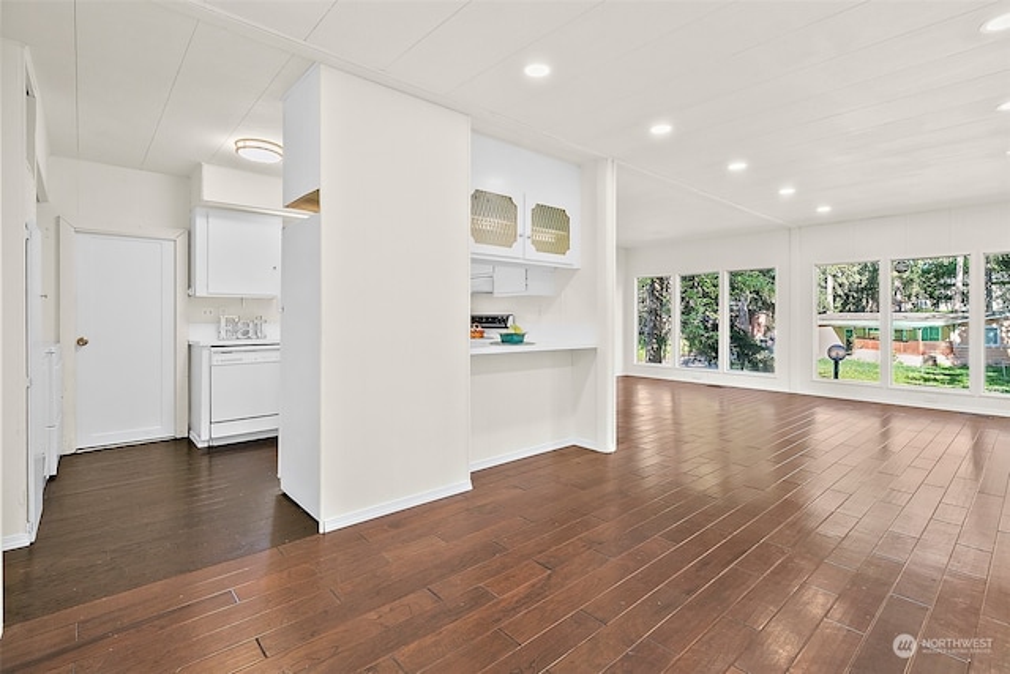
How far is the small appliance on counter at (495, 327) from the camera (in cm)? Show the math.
Opposite edges: (470, 325), (513, 325)
True span ≈ 37.2 cm
Apparent span = 513 - 470 = 43 px
Focal length ≈ 500 px
Distance = focal length * true span / apparent span = 500 * 37.2 / 43 = 432.6 cm
